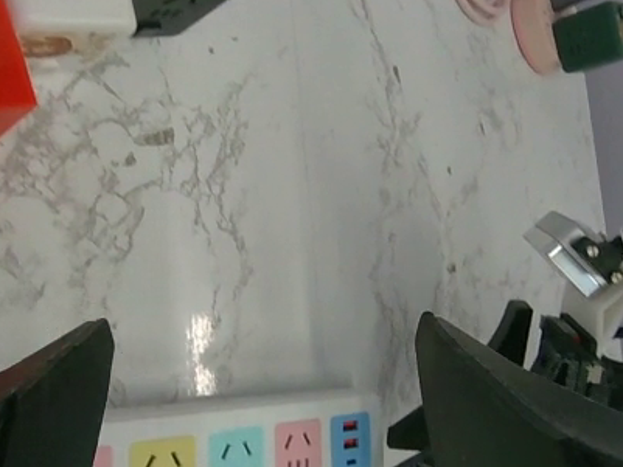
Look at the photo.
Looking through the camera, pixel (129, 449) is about 25.2 centimetres away.
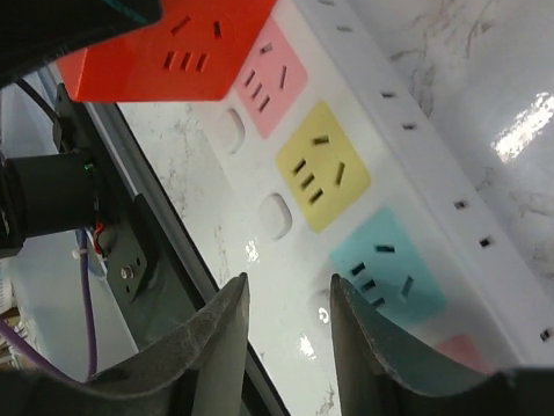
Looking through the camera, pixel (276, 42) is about 15.8 centimetres away.
